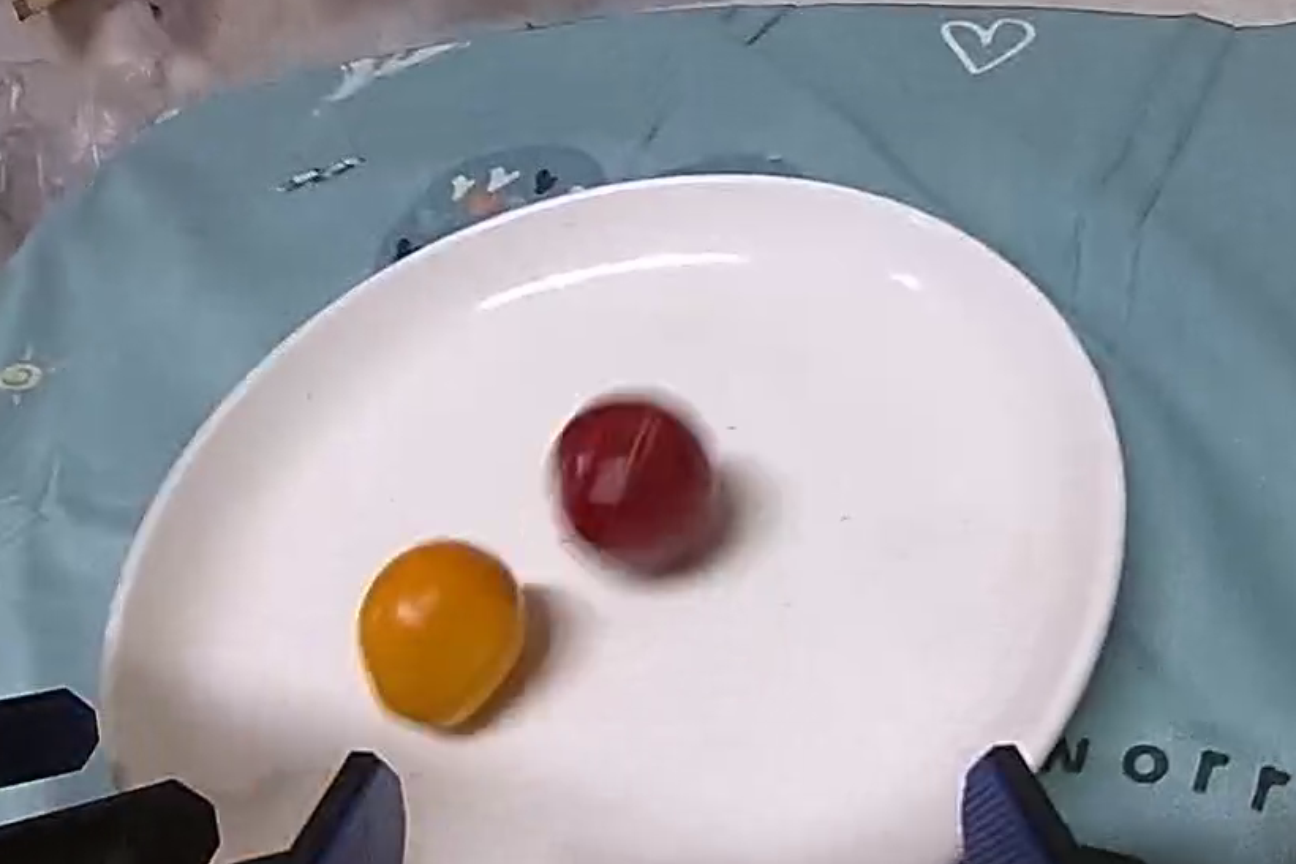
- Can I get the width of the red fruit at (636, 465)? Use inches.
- I'd say 1.5 inches.
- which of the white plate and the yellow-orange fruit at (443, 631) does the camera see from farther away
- Farther: the yellow-orange fruit
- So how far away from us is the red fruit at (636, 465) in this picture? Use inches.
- The camera is 8.3 inches from the red fruit at (636, 465).
